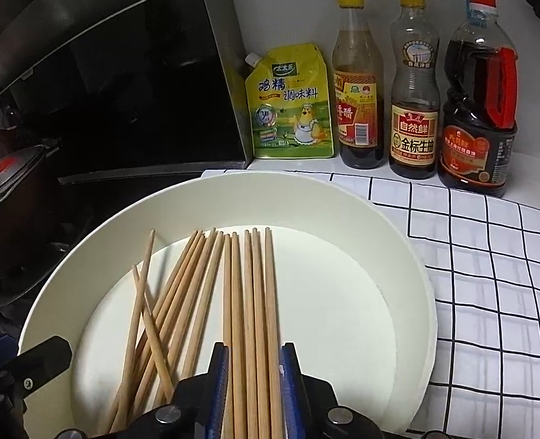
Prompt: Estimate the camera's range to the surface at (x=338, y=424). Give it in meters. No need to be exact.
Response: 0.07

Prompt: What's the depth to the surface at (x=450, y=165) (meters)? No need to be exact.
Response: 0.35

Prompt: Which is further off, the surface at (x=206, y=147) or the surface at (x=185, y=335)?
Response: surface at (x=206, y=147)

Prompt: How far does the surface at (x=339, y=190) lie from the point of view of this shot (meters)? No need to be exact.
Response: 0.25

